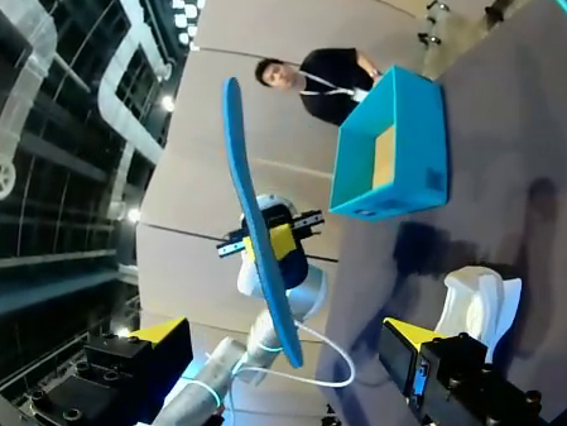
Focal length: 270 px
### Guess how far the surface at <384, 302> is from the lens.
approx. 62.5 cm

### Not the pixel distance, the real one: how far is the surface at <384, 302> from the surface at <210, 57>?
approx. 201.1 cm

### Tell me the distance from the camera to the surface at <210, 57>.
approx. 175.8 cm

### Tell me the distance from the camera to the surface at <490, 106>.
approx. 35.7 cm

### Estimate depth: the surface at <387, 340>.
approx. 10.3 cm

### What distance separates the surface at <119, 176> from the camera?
approx. 510.9 cm

